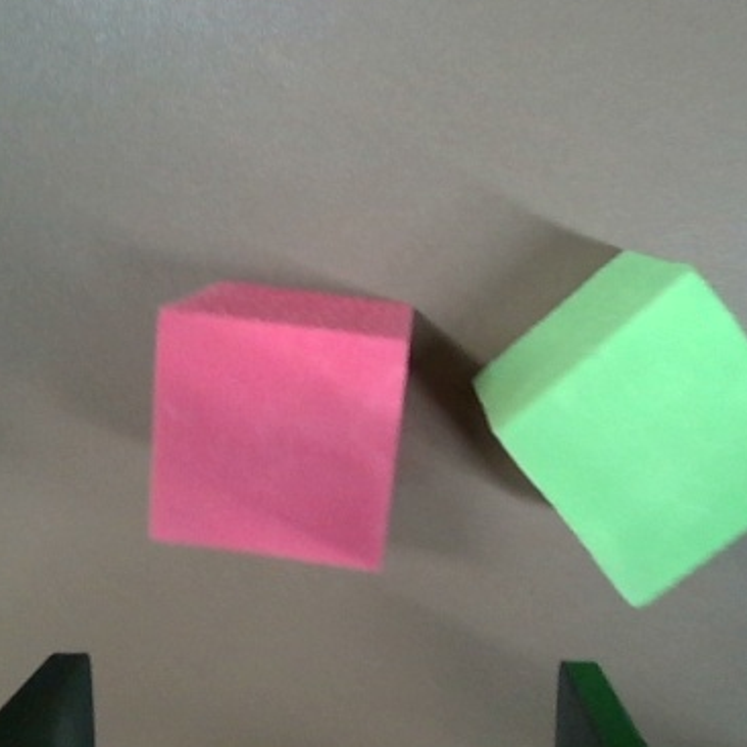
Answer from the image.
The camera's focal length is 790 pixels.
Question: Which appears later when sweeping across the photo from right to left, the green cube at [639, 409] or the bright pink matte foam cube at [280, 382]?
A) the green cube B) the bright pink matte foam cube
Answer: B)

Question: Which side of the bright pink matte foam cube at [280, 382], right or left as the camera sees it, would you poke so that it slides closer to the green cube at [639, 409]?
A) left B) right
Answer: A)

